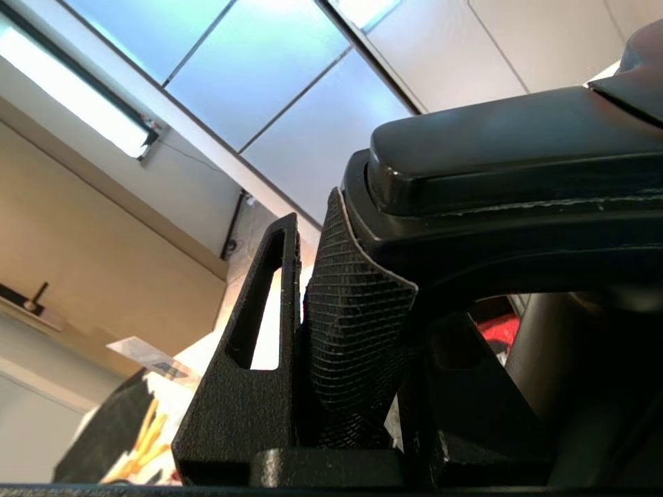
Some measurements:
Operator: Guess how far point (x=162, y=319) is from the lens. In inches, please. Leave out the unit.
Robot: 105.5
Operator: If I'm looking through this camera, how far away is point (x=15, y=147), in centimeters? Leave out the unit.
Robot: 247.3
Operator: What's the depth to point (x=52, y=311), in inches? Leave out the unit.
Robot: 85.5
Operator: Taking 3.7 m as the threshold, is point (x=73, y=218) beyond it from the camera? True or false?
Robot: false
